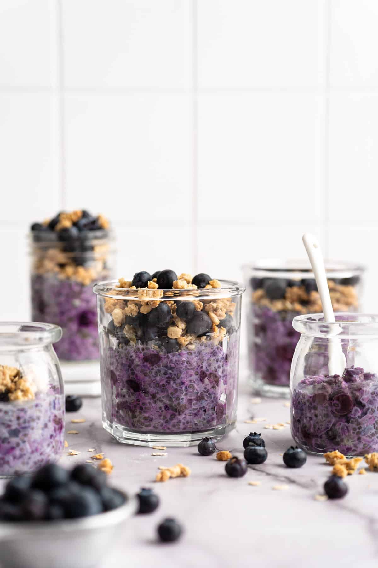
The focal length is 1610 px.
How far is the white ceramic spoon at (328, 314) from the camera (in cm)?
100.4
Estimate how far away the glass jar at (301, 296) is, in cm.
110.6
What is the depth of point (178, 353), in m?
0.963
